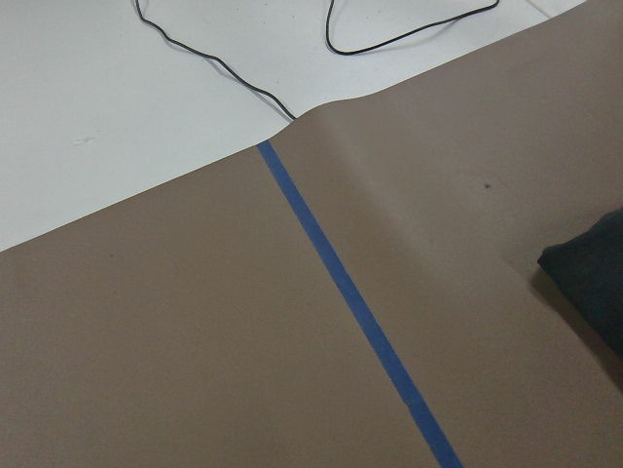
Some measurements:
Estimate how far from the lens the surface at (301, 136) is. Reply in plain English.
The surface at (301, 136) appears at a camera distance of 34.7 cm.

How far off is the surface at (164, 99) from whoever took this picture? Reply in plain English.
In camera coordinates, the surface at (164, 99) has a depth of 53.4 cm.

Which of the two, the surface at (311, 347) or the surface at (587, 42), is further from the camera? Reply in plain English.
Measured from the camera, the farther of the surface at (311, 347) and the surface at (587, 42) is the surface at (587, 42).

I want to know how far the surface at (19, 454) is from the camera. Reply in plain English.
The camera sees the surface at (19, 454) at a depth of 25.2 cm.

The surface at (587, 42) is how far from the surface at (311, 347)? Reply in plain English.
The surface at (311, 347) and the surface at (587, 42) sit about 34.0 cm from each other.

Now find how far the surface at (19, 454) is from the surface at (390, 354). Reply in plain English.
The surface at (390, 354) and the surface at (19, 454) are 21.6 cm apart.

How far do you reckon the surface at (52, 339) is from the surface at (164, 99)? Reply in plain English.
In the real scene, the surface at (52, 339) and the surface at (164, 99) are separated by 33.8 cm, point to point.

